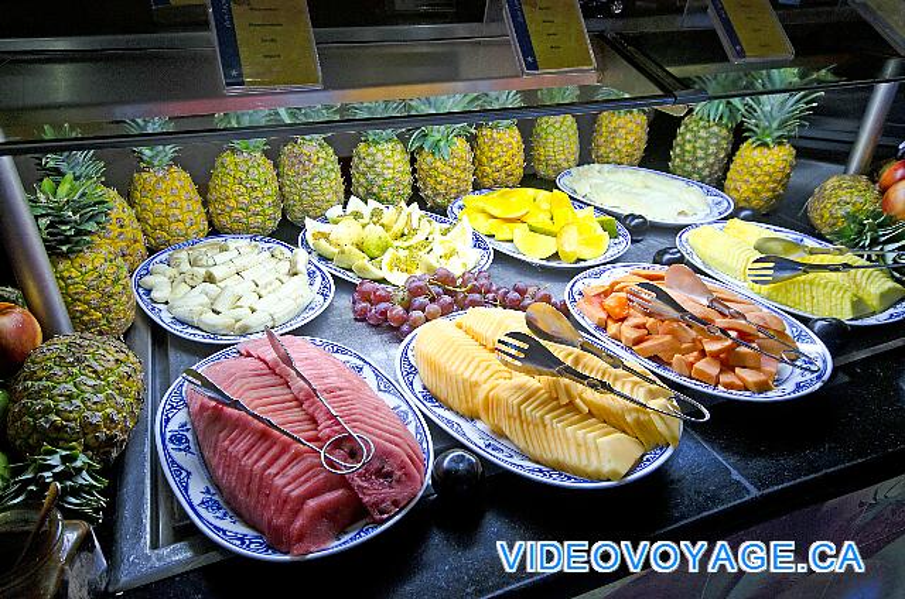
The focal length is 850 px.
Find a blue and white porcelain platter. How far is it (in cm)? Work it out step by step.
Position in the image: (209, 496)
Endpoints: (167, 479), (427, 434)
Size in pixels = sqrt((427 - 167)**2 + (479 - 434)**2) = 264 px
Actual size ~ 27.9 cm
Depth = focal length * actual size / size in pixels = 850 * 27.9 / 264 = 89.8 cm
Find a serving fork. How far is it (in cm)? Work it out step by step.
Position in the image: (550, 365)
Endpoints: (497, 342), (709, 418)
Size in pixels = sqrt((709 - 497)**2 + (418 - 342)**2) = 225 px
Actual size ~ 25.1 cm
Depth = focal length * actual size / size in pixels = 850 * 25.1 / 225 = 94.8 cm
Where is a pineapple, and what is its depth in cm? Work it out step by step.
Position in the image: (84, 254)
Endpoints: (50, 178), (112, 334)
Size in pixels = sqrt((112 - 50)**2 + (334 - 178)**2) = 168 px
Actual size ~ 20.8 cm
Depth = focal length * actual size / size in pixels = 850 * 20.8 / 168 = 105.2 cm
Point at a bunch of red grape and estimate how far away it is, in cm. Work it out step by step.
Position in the image: (440, 297)
Endpoints: (352, 305), (562, 300)
Size in pixels = sqrt((562 - 352)**2 + (305 - 300)**2) = 210 px
Actual size ~ 29.6 cm
Depth = focal length * actual size / size in pixels = 850 * 29.6 / 210 = 119.8 cm
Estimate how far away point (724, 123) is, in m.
1.581
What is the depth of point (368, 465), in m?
0.854
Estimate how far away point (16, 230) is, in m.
0.931
